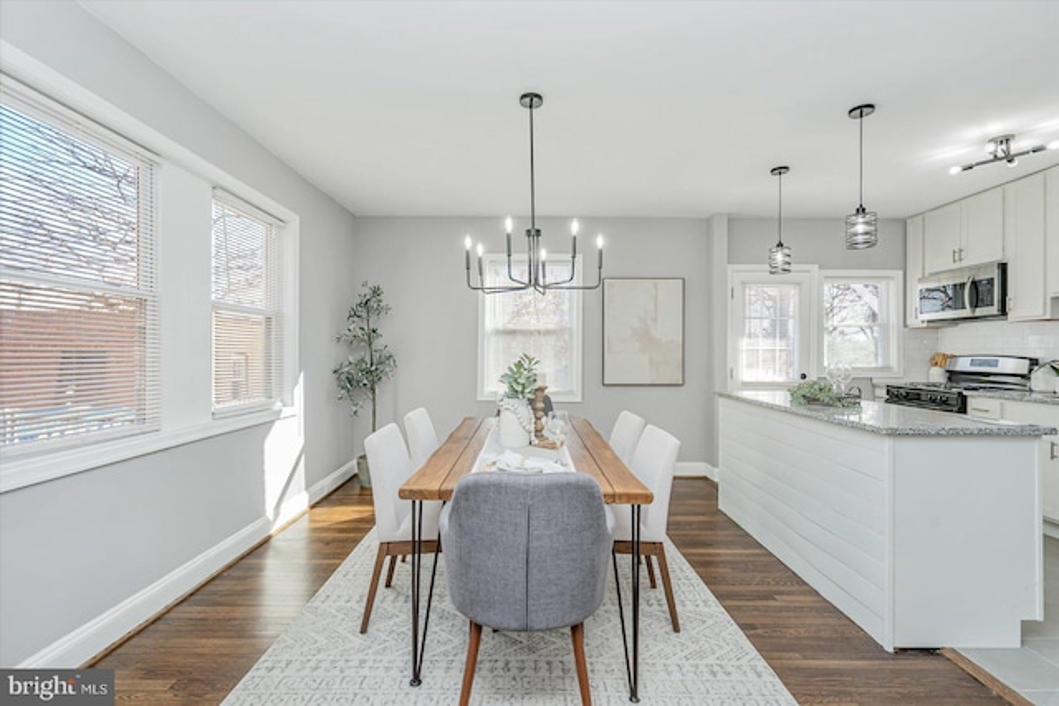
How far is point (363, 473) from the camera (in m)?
4.41
